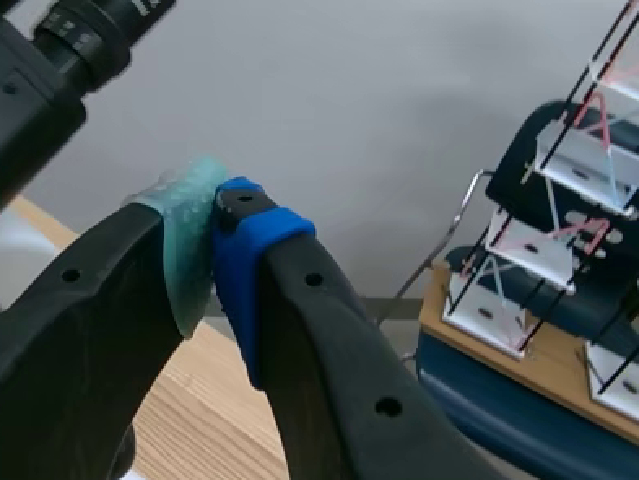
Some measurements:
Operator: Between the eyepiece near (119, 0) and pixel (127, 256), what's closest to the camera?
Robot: pixel (127, 256)
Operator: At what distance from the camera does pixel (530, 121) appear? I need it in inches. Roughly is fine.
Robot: 46in
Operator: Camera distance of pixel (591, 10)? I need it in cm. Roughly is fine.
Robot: 119cm
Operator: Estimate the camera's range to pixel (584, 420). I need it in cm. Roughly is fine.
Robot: 113cm
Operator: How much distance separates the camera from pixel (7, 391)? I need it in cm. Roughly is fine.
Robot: 7cm
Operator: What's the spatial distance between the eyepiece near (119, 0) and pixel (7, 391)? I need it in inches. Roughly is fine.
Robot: 8in
